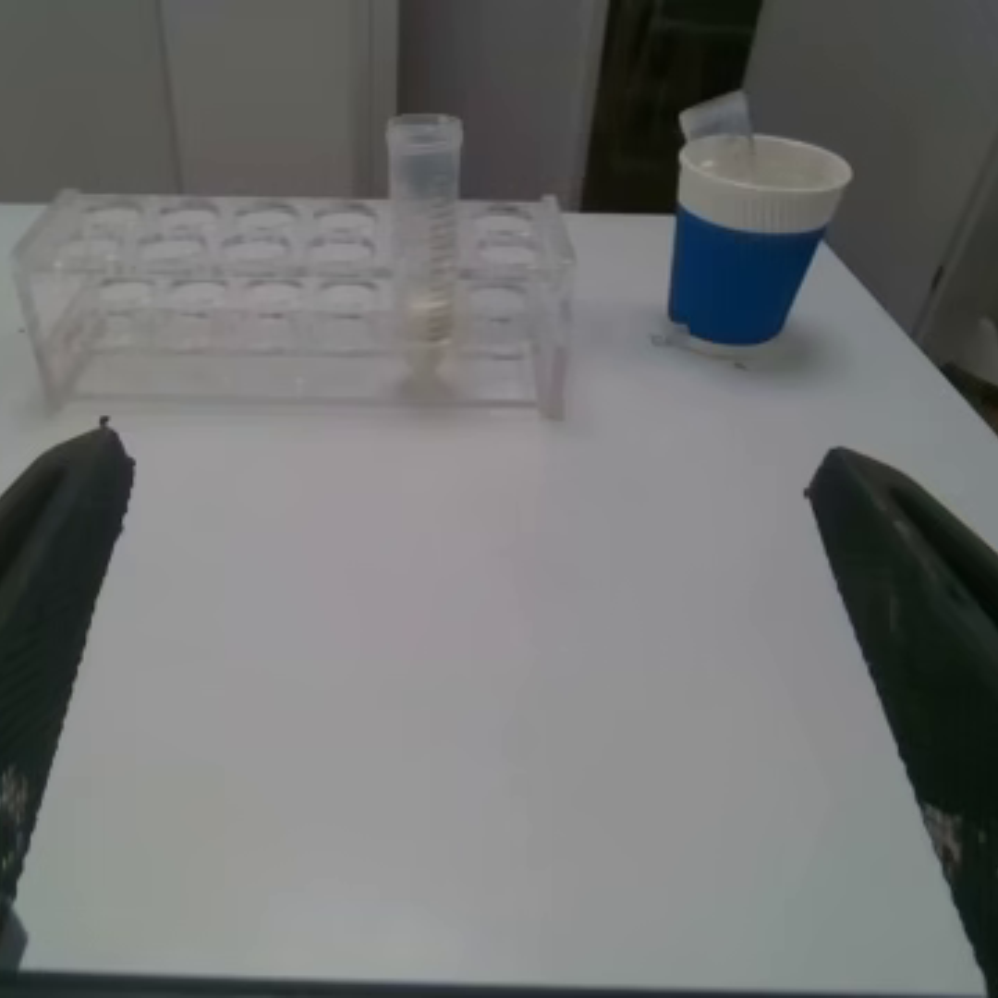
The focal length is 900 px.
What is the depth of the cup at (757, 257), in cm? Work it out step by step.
Real size ~ 10.1 cm
Endpoints: (750, 348), (767, 138)
Size in the image = sqrt((767 - 750)**2 + (348 - 138)**2) = 211 px
Distance = focal length * real size / size in the image = 900 * 10.1 / 211 = 43.1 cm
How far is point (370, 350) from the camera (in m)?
0.411
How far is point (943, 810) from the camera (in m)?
0.091
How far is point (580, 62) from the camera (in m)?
1.127
